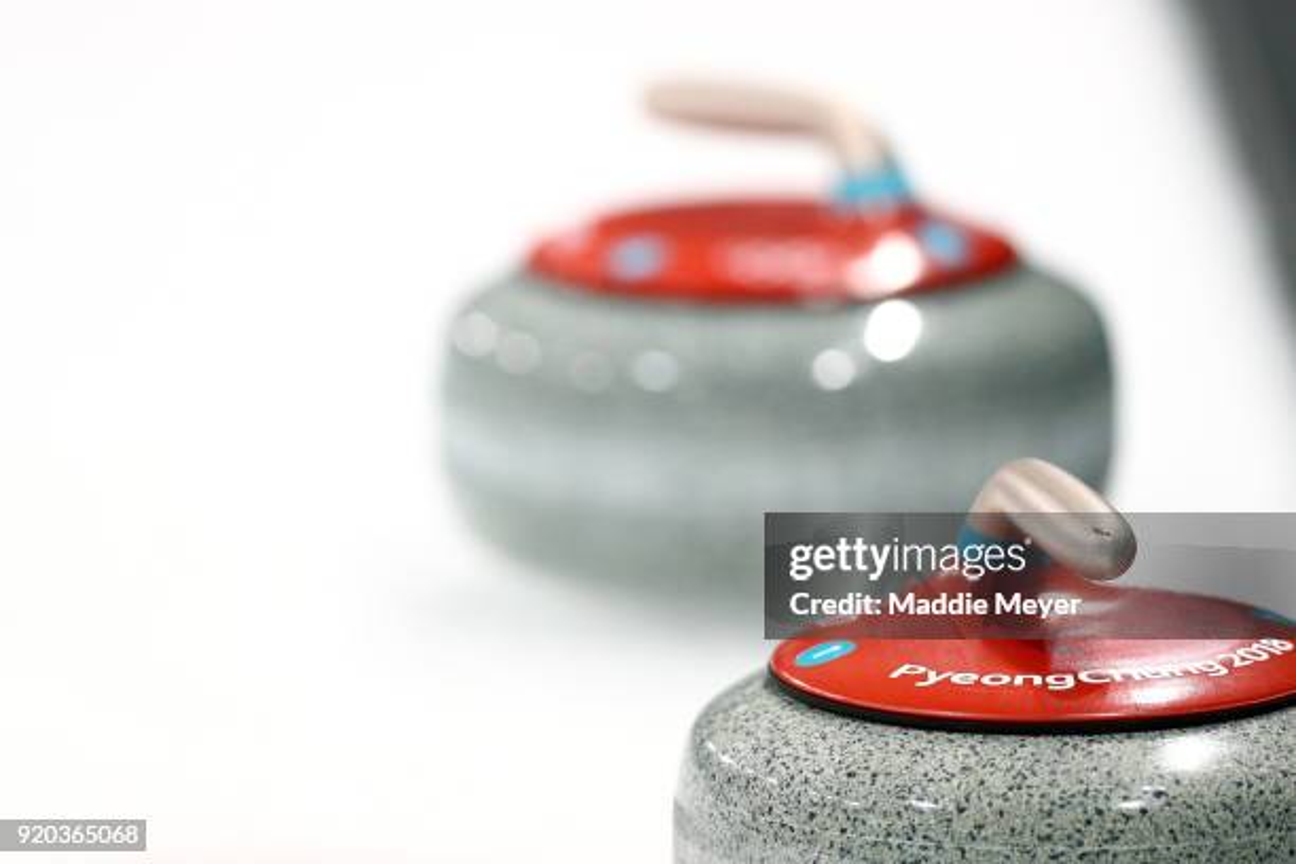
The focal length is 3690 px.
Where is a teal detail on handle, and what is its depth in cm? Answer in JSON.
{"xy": [873, 189], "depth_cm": 158.7}
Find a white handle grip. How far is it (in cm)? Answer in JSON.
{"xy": [774, 117], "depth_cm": 162.0}
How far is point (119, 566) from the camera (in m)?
1.644
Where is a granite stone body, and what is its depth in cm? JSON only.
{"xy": [754, 414], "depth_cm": 152.8}
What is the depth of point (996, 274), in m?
1.587
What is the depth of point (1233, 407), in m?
1.803
